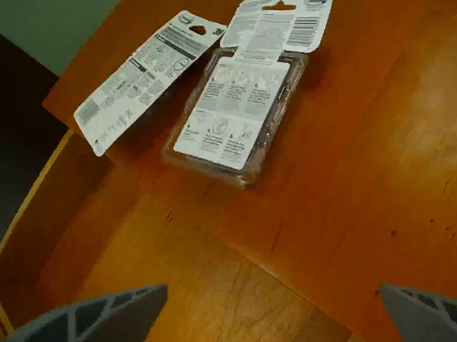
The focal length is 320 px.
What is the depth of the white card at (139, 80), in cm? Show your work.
Physical size ≈ 17.0 cm
Opposite edges: (84, 136), (202, 18)
Apparent size = √((202 - 84)² + (136 - 18)²) = 167 px
Distance = focal length × physical size / apparent size = 320 × 17.0 / 167 = 32.6 cm
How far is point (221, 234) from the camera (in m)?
0.245
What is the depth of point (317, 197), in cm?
22.7
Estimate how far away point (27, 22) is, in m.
0.588
